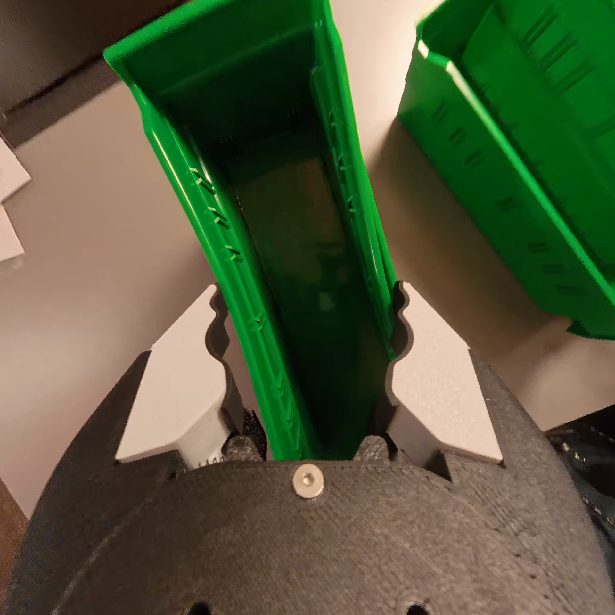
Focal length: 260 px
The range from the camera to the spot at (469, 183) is 24.0 centimetres.
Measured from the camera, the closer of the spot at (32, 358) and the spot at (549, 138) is the spot at (549, 138).
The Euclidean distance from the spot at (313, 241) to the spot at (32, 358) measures 39.1 centimetres.
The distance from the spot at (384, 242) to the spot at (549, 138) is 24.7 centimetres.
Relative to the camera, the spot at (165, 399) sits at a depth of 7.1 centimetres.
